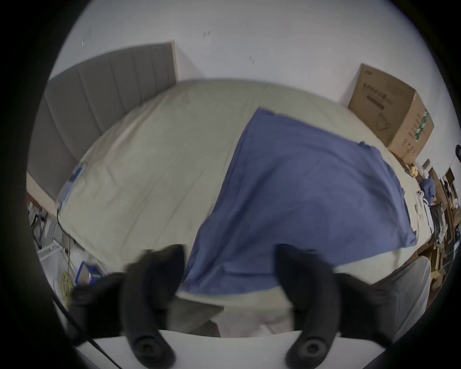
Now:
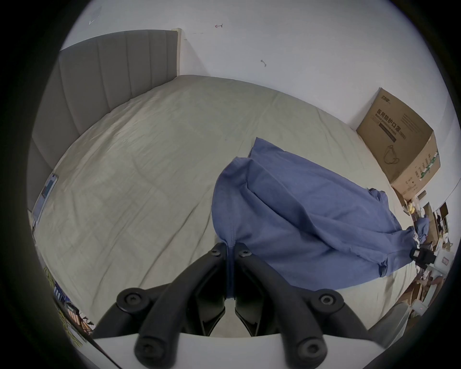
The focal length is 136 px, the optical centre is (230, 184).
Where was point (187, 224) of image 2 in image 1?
[213, 164]
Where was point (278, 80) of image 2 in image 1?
[267, 72]
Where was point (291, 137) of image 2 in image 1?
[282, 112]
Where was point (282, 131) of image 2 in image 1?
[274, 109]
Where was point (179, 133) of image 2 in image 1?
[195, 117]
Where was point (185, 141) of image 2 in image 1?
[200, 121]
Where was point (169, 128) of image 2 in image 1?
[186, 116]
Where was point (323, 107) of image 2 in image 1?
[312, 90]
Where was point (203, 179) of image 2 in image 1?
[219, 140]
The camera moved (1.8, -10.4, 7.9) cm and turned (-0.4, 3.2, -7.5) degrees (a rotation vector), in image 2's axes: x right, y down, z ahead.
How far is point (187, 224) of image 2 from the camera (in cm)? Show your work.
Same point in image 1: (213, 164)
Lens distortion: small
Without the rotation = (213, 164) rotated by (0.4, -3.2, 7.5) degrees = (208, 160)
Shift in y = 160 - 224 = -64 px
Pixels from centre = 160 - 184 = -24 px
Depth = (focal length · move down - pixels from centre · move ahead) / shift = (136 · (-10.4) - (-24) · 7.9) / (-64) = (-1414.4 - (-189.6)) / (-64) = -1224.8 / (-64) = 19.1 cm
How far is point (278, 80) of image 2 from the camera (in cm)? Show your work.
Same point in image 1: (267, 72)
Lens distortion: too large to triangulate
Estimated depth ≈ 70.6 cm
